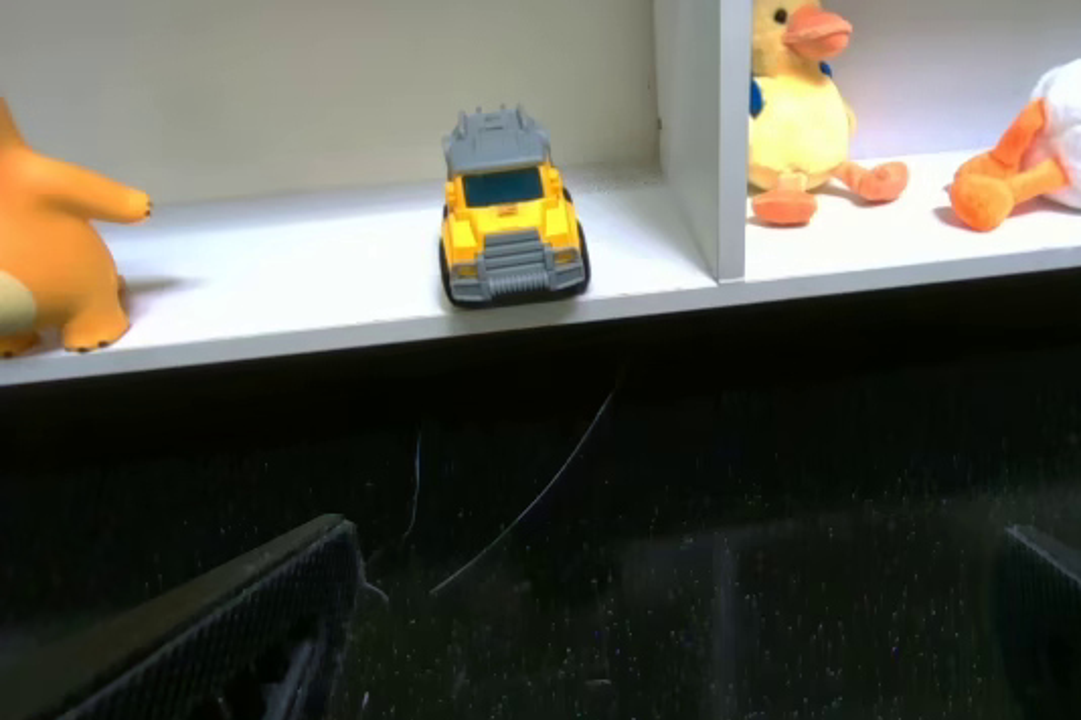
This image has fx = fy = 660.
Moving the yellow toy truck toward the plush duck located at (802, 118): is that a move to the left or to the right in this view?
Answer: right
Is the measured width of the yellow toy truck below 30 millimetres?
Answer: nope
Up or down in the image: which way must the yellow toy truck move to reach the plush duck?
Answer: up
